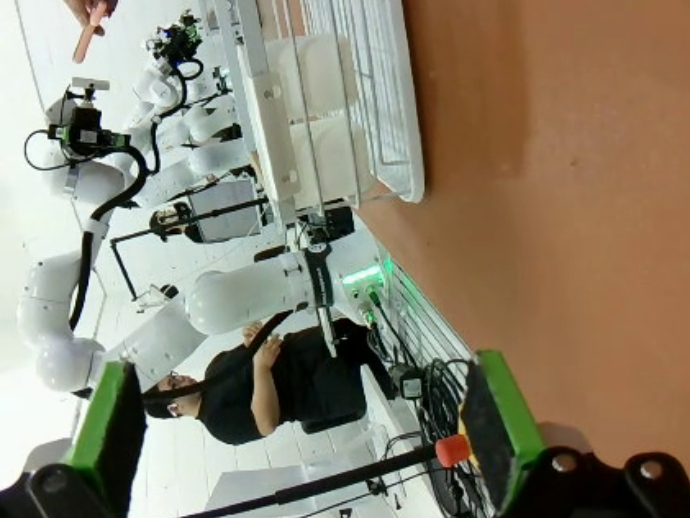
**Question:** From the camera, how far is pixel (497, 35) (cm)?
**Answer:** 35.7 centimeters

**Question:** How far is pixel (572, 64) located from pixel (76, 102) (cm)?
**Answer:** 100.5 centimeters

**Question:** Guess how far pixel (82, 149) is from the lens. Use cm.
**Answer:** 102.5 centimeters

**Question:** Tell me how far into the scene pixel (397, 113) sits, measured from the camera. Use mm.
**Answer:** 542 millimeters

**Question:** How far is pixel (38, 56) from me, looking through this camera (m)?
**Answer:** 3.417 meters

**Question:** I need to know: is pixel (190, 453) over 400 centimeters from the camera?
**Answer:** nope

